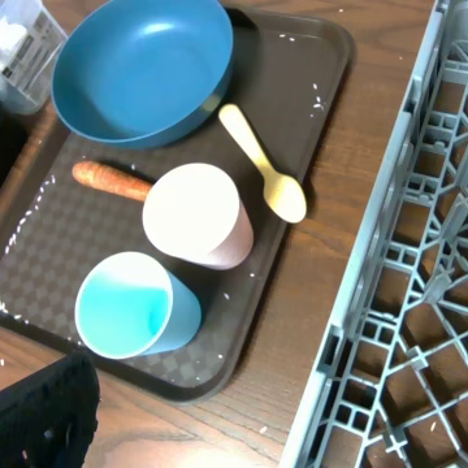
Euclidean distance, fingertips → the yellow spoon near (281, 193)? 0.297 meters
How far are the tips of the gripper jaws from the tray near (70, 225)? 0.417 meters
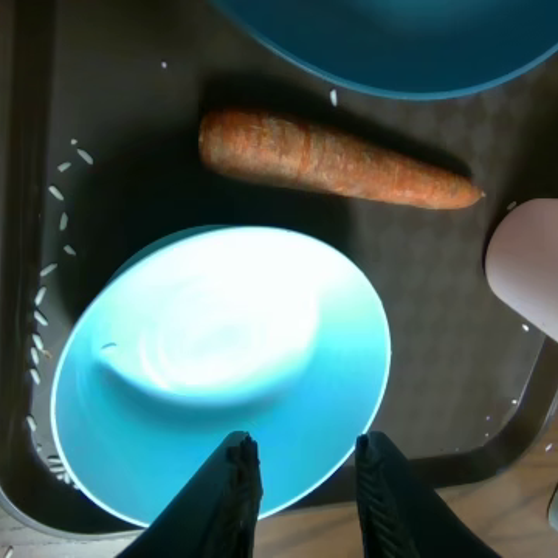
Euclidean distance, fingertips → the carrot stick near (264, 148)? 0.108 meters
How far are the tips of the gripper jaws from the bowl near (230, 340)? 0.125 meters
